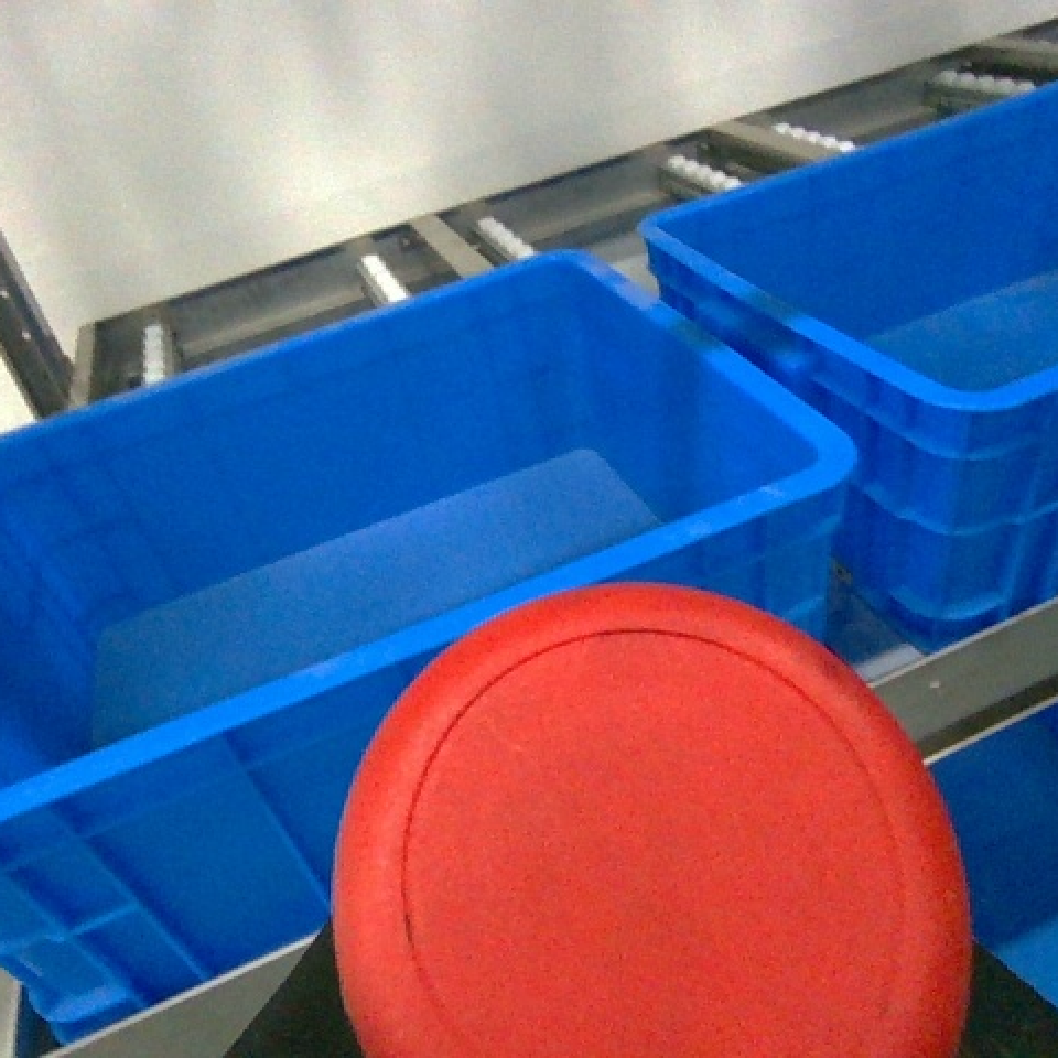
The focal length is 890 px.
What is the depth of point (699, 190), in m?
1.165
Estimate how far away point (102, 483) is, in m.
0.567
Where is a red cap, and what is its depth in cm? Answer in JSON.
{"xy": [644, 827], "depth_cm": 6.8}
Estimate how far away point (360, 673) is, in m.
0.322
